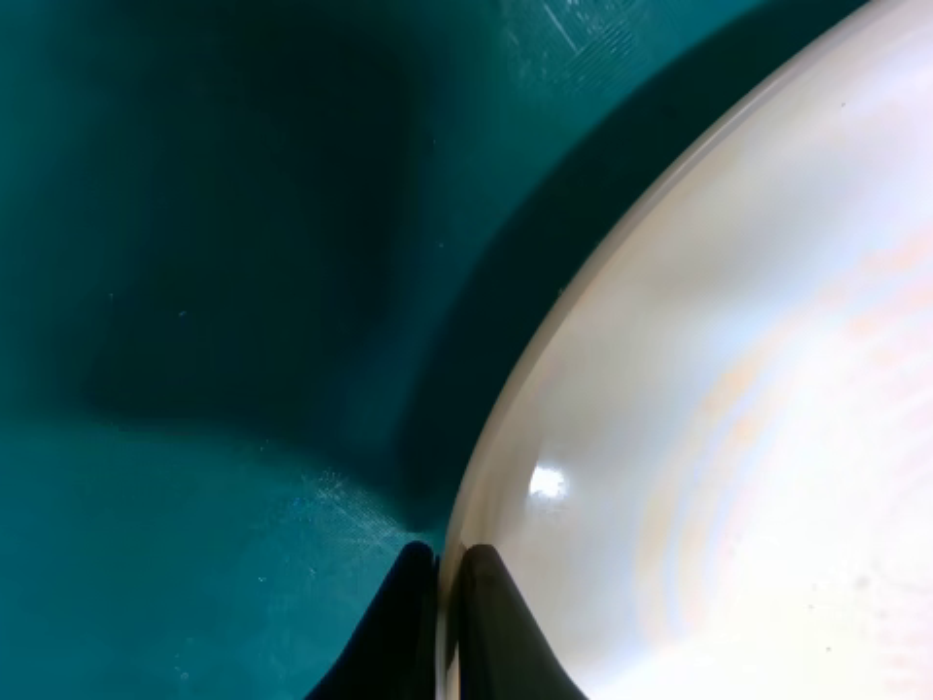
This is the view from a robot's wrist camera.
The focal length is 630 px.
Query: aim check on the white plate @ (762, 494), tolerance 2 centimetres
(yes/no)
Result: No.
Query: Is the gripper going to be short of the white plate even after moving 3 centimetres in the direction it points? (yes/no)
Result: No.
